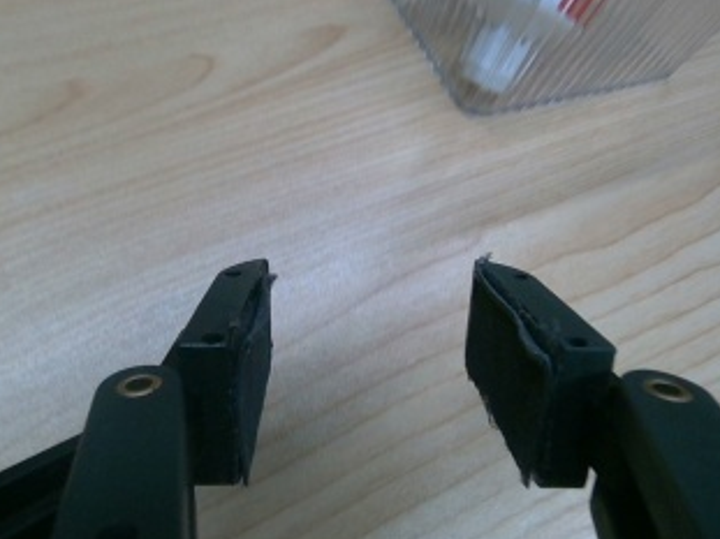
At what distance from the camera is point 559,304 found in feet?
0.283

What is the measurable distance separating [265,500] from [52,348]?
6.2 cm

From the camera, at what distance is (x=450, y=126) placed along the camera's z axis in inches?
6.83

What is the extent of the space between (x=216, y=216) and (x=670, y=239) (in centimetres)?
14.5

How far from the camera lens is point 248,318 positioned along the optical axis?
0.084 metres

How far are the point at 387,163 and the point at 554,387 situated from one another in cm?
10.2

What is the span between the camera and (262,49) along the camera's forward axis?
0.561 ft

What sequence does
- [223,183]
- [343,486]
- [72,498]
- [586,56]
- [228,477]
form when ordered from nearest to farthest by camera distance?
[72,498] → [228,477] → [343,486] → [223,183] → [586,56]

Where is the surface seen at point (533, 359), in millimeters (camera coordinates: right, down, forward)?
(26, 14, 78)

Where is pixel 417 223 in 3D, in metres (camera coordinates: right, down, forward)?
(0.017, -0.014, 0.152)

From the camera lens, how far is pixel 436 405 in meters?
0.129

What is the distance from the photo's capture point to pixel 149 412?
2.40 inches

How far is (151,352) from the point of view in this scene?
118mm

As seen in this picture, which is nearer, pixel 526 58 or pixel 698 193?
pixel 526 58

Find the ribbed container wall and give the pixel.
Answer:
[572, 54]

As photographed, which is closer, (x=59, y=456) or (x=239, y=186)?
(x=59, y=456)

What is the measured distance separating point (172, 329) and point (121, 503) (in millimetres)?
78

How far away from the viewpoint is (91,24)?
6.31 inches
